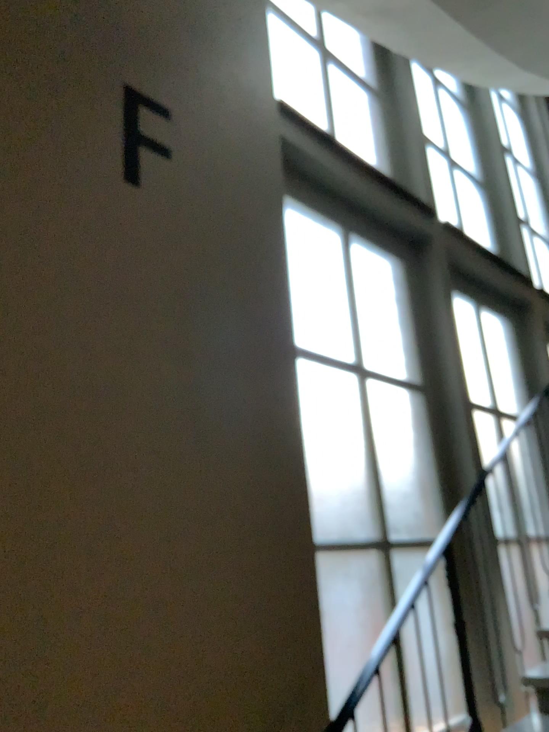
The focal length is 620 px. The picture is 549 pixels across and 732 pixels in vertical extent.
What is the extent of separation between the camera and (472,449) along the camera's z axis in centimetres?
366

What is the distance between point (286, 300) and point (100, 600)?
137 centimetres

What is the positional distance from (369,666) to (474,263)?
3348 mm

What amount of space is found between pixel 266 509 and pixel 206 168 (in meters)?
1.29

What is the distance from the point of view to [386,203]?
3.74m

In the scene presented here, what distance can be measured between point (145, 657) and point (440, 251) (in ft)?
10.8

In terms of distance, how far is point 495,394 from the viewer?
14.7 feet

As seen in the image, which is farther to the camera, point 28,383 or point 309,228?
point 309,228

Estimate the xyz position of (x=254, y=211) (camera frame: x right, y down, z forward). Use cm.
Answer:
(-8, -60, 254)

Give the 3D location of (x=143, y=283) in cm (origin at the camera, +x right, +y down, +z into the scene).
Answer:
(-41, -24, 199)

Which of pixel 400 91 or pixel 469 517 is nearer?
pixel 469 517

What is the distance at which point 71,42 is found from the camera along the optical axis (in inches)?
79.7

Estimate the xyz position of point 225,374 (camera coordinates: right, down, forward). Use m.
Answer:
(-0.16, 0.06, 2.16)

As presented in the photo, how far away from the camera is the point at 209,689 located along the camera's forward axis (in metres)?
1.76

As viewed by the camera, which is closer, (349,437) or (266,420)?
(266,420)

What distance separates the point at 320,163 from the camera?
10.6 ft

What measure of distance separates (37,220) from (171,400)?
25.7 inches

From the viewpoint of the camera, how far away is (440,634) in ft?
8.02

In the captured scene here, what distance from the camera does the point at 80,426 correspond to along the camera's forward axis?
1.68 m

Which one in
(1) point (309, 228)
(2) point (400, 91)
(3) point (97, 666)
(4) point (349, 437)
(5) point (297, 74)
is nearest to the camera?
(3) point (97, 666)

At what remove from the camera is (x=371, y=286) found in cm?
372

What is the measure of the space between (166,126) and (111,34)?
0.34 metres

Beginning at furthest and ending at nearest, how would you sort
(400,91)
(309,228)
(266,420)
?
(400,91)
(309,228)
(266,420)
